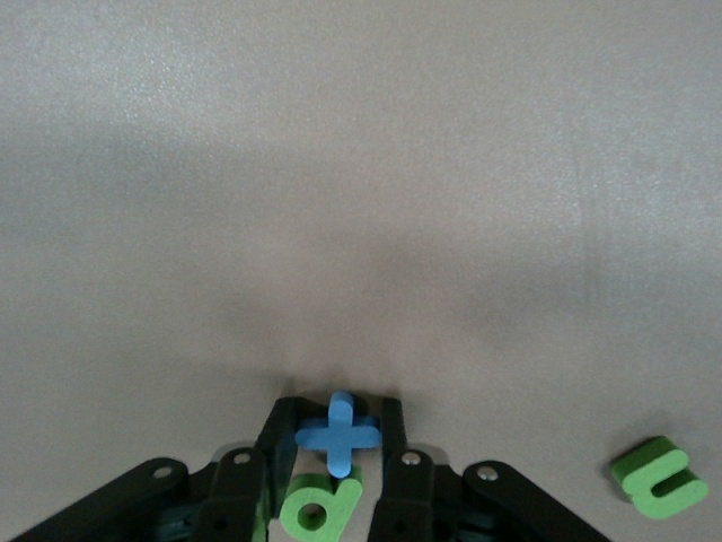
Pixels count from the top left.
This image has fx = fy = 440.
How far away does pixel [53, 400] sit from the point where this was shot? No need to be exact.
roughly 16 cm
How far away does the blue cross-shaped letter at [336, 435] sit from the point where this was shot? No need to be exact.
roughly 15 cm
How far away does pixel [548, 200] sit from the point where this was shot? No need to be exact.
roughly 14 cm
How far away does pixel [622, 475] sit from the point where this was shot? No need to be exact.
roughly 15 cm
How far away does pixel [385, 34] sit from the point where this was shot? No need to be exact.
roughly 13 cm
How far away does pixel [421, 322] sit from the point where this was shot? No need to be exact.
roughly 15 cm
